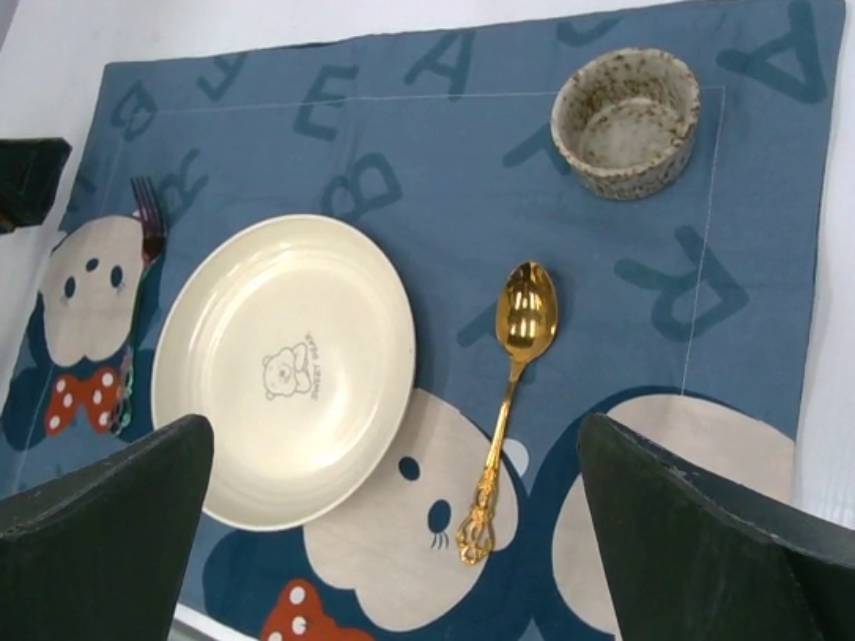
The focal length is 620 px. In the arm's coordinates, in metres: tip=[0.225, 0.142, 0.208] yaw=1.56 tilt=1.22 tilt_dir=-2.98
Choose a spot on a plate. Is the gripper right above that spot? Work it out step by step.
Plate: pixel (284, 367)
Where the gripper would land: (559, 488)
Offset right in the picture: about -0.173 m
Offset up in the picture: about 0.082 m
Picture right, in the arm's axes = (cos(yaw), sin(yaw)) = (cos(1.56), sin(1.56)) = (0.011, 1.000)
Picture up, in the arm's axes = (-sin(yaw), cos(yaw)) = (-1.000, 0.011)
Move = offset right * picture right + offset up * picture up = -0.173 * (0.011, 1.000) + 0.082 * (-1.000, 0.011) = (-0.084, -0.172) m
Target = tip + move = (0.225, 0.142) + (-0.084, -0.172) = (0.141, -0.030) m
Distance to move = sqrt((-0.084)^2 + (-0.172)^2) = 0.191 m
Lined up (within 0.02 m)? 0.191 >= 0.02, so no
